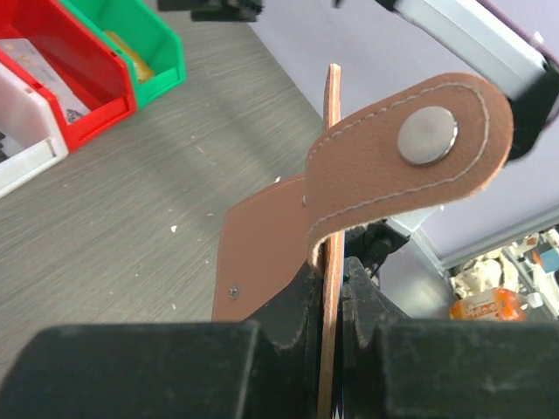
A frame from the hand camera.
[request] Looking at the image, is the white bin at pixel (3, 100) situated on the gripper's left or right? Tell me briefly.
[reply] To center on the white bin at pixel (3, 100), the arm must translate left.
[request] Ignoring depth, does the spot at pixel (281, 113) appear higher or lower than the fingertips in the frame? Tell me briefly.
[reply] In the frame, the spot at pixel (281, 113) appears higher than the fingertips.
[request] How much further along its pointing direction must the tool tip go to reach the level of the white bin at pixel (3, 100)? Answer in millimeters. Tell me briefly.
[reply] The approach-axis offset between the TCP and the white bin at pixel (3, 100) is 248 mm.
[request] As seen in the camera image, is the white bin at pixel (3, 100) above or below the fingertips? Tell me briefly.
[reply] The white bin at pixel (3, 100) appears above the fingertips in the camera image.
